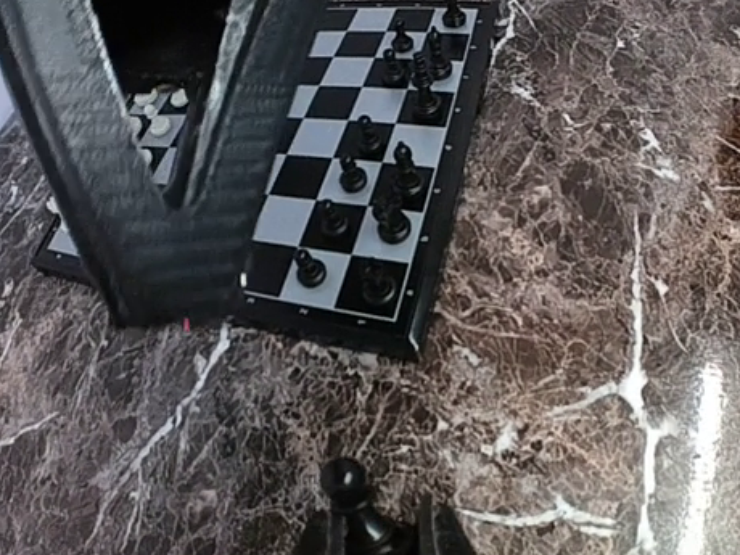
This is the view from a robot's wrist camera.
[INFO] depth of the bench at pixel 607,330 (cm): 25.9
[INFO] distance from camera to the black pawn at pixel 372,538 (cm): 8.1
[INFO] the spot at pixel 110,404 distance from lens (cm): 29.6
[INFO] nearer to lens (the spot at pixel 710,460 / the spot at pixel 214,86): spot at pixel 214,86
[INFO] farther item, the spot at pixel 316,357 vs the spot at pixel 256,539: spot at pixel 316,357
